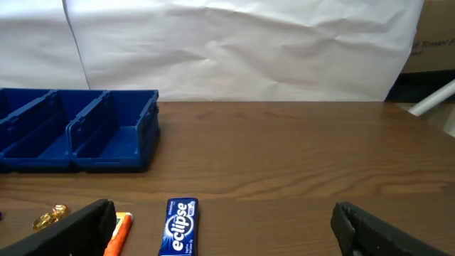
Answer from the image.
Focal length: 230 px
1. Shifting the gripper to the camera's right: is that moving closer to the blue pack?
no
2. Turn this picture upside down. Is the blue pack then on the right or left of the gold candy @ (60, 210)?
left
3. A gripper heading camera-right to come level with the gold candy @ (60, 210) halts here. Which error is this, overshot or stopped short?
overshot
